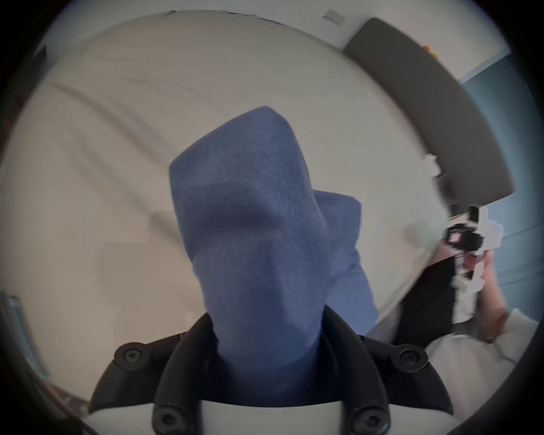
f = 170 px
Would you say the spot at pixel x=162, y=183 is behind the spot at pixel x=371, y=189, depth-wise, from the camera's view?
No
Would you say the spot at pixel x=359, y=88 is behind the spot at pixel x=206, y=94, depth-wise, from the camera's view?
Yes
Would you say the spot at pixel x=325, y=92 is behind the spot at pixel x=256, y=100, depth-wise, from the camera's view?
Yes
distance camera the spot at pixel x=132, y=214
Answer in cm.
14.4
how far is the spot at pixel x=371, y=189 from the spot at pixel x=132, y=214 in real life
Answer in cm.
37.8
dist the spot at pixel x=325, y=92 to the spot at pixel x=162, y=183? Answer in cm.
43.0
